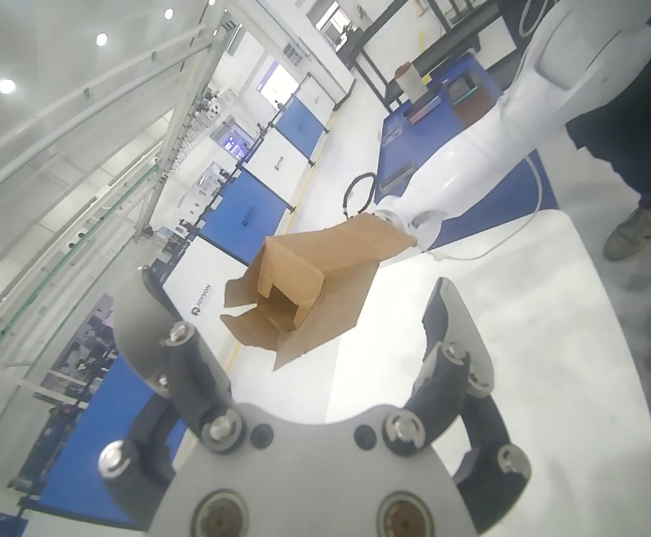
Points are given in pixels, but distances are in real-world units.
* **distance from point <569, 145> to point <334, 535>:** 6.4 feet
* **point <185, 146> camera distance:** 18.1 feet
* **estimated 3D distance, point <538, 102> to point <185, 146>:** 22.1 feet
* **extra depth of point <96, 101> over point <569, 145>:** 8.1 feet
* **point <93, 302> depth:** 14.9 feet
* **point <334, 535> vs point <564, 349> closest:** point <334, 535>
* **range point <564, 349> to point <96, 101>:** 19.6 feet
